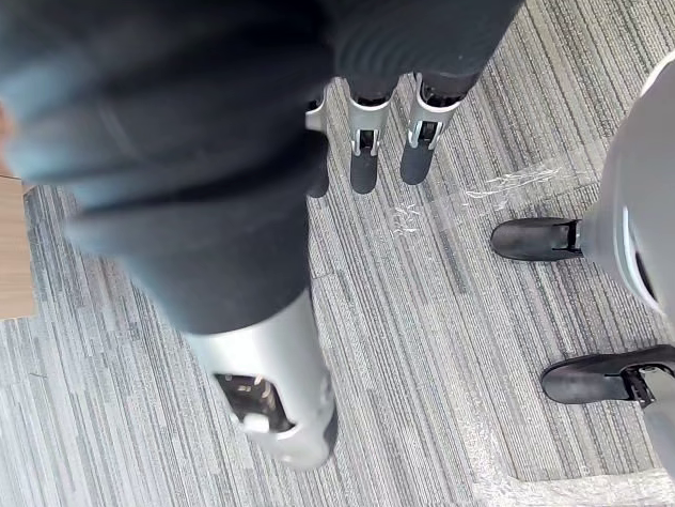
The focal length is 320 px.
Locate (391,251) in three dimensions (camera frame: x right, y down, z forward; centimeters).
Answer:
(10.0, -0.3, 61.0)

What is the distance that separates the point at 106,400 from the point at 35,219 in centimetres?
64.3

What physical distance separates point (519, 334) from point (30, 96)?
2.044 ft

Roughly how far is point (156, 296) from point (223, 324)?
0.045 feet

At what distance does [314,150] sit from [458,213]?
55.9cm

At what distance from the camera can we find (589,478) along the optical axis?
50.5cm

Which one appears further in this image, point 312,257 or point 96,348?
point 96,348

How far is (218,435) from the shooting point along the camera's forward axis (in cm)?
76.5

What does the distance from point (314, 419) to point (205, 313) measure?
0.128ft

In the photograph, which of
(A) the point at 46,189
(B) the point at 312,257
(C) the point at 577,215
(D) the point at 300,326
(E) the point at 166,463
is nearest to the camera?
(D) the point at 300,326

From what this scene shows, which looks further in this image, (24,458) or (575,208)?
(24,458)

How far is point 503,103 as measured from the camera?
55.2cm

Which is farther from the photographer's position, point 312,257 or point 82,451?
point 82,451

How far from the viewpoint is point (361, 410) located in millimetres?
634

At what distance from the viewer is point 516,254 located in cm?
53.4

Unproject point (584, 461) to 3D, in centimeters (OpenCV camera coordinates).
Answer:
(39.0, 32.9, 50.8)

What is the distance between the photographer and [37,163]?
0.156ft

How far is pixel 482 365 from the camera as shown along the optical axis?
560mm

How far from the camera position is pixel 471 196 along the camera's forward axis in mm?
568

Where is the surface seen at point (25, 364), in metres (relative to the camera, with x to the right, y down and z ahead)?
(-1.103, 0.390, 1.092)

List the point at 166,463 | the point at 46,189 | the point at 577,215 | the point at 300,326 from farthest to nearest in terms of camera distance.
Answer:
the point at 46,189
the point at 166,463
the point at 577,215
the point at 300,326

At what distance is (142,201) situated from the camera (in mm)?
49

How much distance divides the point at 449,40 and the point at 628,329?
0.61 metres
